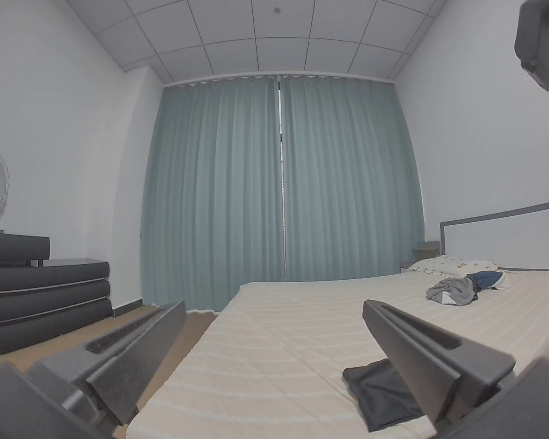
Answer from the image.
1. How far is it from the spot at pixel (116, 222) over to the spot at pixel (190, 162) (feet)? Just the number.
3.4
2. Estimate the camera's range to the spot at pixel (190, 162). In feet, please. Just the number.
6.7
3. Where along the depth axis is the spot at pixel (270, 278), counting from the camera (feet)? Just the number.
6.1
